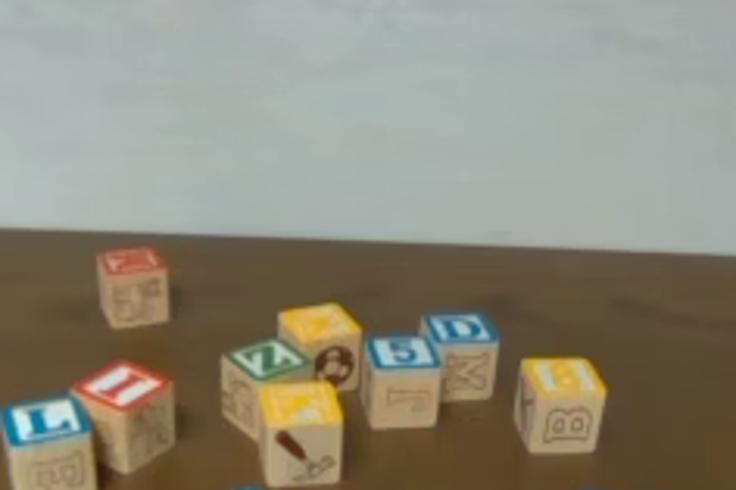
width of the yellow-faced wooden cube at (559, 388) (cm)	3.6
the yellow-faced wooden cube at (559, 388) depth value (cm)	42.6
